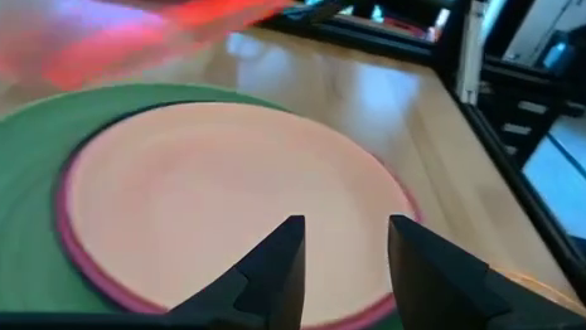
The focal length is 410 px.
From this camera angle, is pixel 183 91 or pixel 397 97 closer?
pixel 183 91

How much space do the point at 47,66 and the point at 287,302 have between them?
16.06 inches

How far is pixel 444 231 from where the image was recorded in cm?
33.3

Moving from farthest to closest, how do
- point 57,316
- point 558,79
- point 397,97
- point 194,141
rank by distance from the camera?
point 558,79 > point 397,97 > point 194,141 > point 57,316

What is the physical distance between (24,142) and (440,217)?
0.31m

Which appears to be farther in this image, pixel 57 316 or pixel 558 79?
pixel 558 79

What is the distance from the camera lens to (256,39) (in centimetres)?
56.6

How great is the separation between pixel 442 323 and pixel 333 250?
0.482 ft

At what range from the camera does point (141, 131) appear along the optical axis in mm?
260

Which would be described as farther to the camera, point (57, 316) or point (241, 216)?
point (241, 216)

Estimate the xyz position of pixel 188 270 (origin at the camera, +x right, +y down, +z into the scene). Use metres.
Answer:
(-0.050, 0.051, 0.200)

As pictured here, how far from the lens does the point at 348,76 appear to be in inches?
21.29

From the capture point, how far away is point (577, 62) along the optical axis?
2.104 ft

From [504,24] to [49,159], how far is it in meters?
2.01

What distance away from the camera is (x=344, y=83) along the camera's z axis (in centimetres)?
52.0

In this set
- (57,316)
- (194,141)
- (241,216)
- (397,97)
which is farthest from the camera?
(397,97)

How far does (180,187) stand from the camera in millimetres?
246

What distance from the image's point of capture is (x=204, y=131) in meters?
0.28

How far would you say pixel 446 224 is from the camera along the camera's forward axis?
34.0 cm

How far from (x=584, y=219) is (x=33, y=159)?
89.64 inches

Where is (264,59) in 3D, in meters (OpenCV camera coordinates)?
(-0.036, -0.134, 0.517)

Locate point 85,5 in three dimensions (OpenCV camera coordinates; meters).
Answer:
(-0.261, -0.201, 0.516)

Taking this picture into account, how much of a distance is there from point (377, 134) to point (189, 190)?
0.809ft
